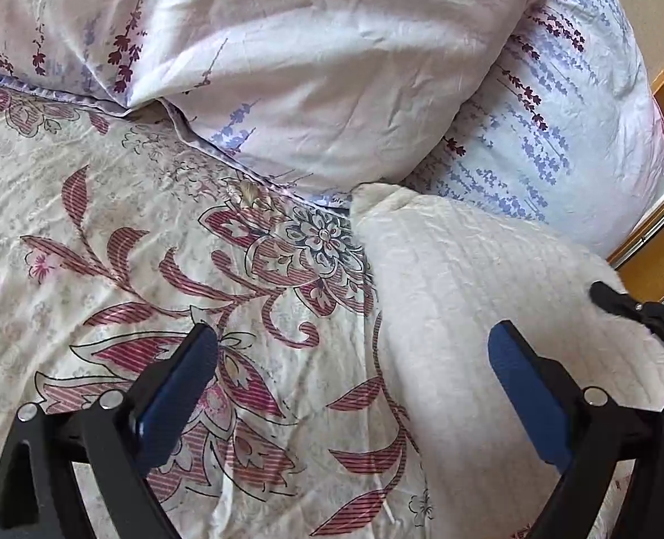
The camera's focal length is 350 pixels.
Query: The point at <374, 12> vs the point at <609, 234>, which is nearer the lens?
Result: point at <374, 12>
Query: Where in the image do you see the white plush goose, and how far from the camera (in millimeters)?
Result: not in this picture
